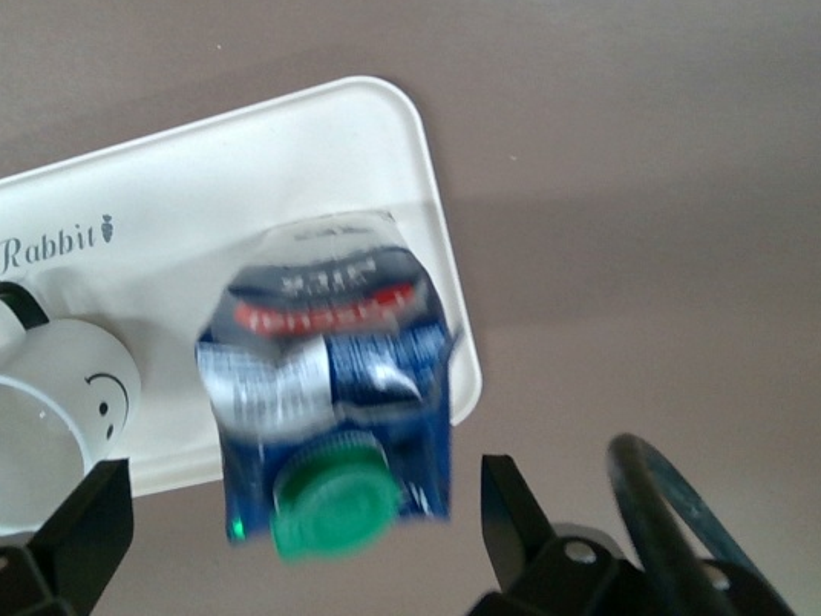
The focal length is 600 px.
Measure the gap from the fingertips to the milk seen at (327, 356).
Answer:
approx. 1.3 in
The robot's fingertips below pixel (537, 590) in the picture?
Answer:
no
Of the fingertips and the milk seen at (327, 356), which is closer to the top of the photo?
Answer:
the milk seen at (327, 356)
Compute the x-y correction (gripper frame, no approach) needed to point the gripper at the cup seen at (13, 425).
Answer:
left: 7.5 in; down: 2.7 in
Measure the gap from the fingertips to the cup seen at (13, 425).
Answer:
approx. 10.9 in
